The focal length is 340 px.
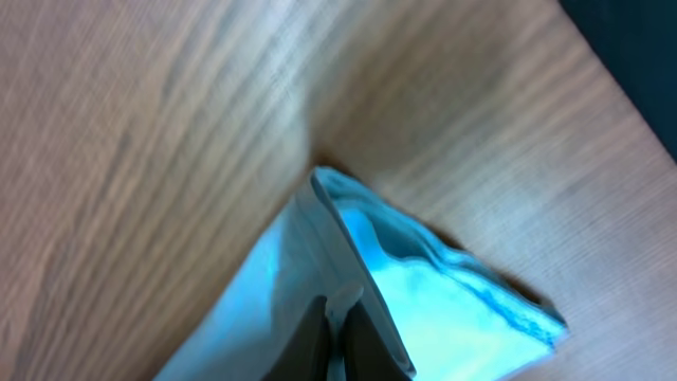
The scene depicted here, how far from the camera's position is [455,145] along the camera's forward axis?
16.9 cm

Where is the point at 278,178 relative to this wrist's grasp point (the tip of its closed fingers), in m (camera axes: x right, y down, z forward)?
(-0.030, -0.041, 0.088)

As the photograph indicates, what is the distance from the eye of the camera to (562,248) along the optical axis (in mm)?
187

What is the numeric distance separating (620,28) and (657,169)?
2.91 inches

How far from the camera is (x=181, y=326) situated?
0.233 metres

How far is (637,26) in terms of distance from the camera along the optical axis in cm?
14.1

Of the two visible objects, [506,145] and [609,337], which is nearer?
[506,145]

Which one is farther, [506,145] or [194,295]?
[194,295]

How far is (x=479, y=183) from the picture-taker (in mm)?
176

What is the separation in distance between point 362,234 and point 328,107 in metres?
0.070

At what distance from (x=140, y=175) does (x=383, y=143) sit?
13.4 centimetres

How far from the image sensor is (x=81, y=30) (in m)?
0.160

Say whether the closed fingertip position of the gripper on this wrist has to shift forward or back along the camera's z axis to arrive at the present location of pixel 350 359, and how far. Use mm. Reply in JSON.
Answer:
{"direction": "back", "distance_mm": 34}

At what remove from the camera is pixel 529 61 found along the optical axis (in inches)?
5.96

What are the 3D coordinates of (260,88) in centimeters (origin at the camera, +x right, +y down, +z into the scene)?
(-3.6, -4.8, 16.4)

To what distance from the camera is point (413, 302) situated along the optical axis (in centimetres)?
20.6

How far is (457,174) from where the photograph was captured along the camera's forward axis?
17.5 centimetres

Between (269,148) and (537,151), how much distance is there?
0.134m

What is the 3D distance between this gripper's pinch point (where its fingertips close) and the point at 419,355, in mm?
157

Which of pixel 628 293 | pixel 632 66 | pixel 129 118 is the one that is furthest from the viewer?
pixel 628 293

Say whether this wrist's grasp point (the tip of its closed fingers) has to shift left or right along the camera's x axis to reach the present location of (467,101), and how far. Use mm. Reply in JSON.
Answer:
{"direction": "right", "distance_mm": 62}

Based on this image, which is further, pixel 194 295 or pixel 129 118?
pixel 194 295

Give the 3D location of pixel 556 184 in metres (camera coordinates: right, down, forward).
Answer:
(0.113, -0.002, 0.173)

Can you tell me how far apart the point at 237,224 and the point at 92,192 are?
0.280 ft

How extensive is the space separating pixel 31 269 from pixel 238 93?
19.0cm

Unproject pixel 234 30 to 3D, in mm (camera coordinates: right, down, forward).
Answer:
(-46, -72, 155)

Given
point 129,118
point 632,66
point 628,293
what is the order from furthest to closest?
point 628,293
point 129,118
point 632,66
